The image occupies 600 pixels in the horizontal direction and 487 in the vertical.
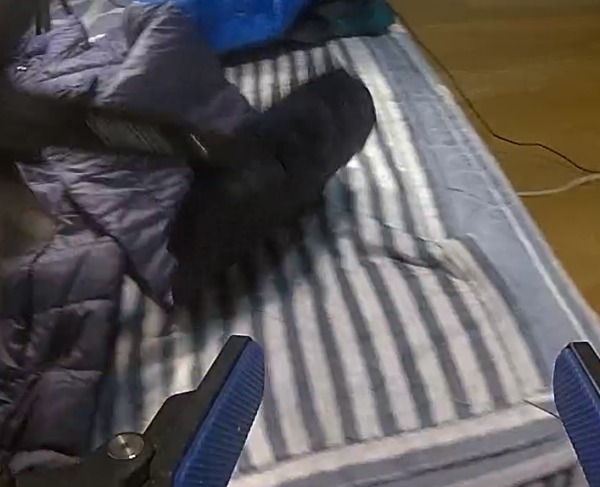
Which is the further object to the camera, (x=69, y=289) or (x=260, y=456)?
(x=69, y=289)

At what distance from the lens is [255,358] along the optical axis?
117 mm

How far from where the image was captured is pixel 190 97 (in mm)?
496

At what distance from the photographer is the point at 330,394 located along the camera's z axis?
0.286 m

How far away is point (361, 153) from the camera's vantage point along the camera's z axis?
1.452 feet

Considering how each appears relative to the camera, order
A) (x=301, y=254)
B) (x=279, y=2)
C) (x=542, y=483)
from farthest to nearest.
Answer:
(x=279, y=2) → (x=301, y=254) → (x=542, y=483)

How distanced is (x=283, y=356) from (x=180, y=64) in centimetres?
33.8

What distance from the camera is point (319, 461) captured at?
255 millimetres

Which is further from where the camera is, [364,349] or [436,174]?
[436,174]

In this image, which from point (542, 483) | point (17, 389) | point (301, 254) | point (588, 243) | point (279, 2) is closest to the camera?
point (542, 483)

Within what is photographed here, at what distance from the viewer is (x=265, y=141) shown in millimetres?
259

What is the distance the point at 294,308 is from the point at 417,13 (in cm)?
139.9

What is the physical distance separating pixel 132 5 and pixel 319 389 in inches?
21.80

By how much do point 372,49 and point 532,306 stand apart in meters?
0.399

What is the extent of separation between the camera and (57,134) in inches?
5.50

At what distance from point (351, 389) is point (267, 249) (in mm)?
127

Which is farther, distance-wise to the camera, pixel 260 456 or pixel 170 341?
pixel 170 341

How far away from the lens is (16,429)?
275mm

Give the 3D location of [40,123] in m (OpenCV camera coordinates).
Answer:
(-0.076, -0.032, 0.135)

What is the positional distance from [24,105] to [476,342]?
0.862 feet

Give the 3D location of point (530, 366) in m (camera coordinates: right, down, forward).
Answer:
(0.129, 0.073, 0.274)

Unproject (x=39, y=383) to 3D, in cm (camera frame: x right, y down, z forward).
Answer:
(-16.9, 8.9, 29.8)

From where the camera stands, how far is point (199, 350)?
0.322 metres
